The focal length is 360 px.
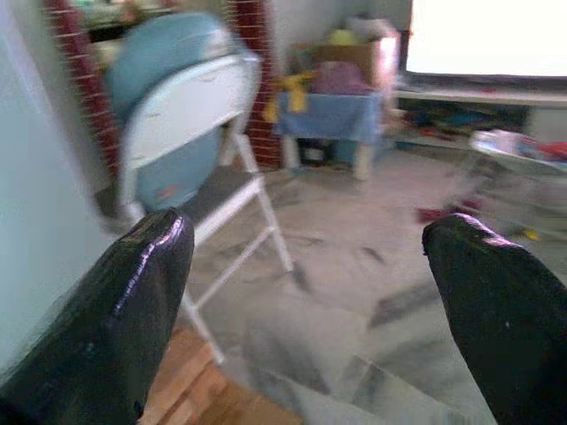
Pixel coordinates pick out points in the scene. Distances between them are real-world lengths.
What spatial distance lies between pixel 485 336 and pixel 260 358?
38.96 inches

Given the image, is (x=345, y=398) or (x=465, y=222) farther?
(x=345, y=398)

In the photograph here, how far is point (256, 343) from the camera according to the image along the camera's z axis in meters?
1.026

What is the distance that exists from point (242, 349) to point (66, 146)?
2.347 ft

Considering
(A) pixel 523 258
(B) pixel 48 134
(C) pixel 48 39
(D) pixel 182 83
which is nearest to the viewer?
(A) pixel 523 258

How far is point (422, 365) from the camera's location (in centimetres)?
92.4

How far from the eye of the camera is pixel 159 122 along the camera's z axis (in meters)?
0.696

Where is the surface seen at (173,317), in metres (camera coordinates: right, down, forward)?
(-0.027, 0.027, 0.088)

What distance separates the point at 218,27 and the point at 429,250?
75.9cm

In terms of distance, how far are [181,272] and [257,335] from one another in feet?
3.345

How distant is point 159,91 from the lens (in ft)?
2.119

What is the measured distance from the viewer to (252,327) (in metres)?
1.077

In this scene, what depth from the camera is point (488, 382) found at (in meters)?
0.077

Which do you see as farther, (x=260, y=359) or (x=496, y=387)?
(x=260, y=359)

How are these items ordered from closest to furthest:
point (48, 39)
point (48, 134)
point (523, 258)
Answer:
point (523, 258) → point (48, 134) → point (48, 39)

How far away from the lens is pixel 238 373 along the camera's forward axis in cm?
95.6

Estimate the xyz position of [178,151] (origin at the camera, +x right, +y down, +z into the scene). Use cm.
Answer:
(-24.1, -13.3, 83.0)

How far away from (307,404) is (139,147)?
705 mm

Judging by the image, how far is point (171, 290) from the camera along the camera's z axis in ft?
0.280

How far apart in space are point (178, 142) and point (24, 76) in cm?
34.2

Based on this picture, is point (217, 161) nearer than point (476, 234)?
No

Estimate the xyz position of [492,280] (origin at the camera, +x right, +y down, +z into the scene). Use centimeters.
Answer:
(4.2, 1.4, 7.3)

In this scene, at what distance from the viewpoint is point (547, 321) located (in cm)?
6.1
